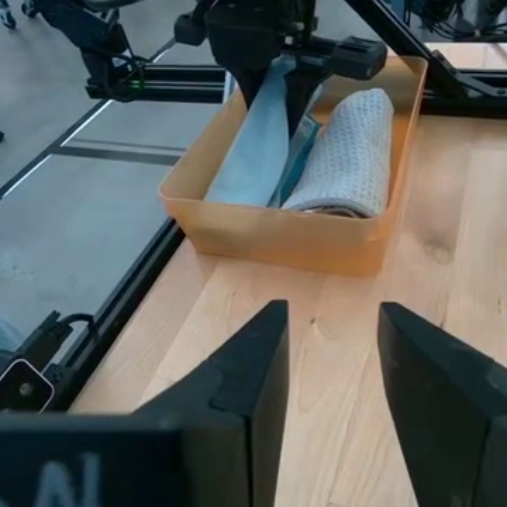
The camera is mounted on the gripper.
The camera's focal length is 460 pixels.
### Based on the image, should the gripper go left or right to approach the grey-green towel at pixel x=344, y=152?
Right.

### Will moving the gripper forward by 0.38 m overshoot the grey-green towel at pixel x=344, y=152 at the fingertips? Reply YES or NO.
YES.

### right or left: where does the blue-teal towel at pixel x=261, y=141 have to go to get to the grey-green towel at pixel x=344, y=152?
Right.

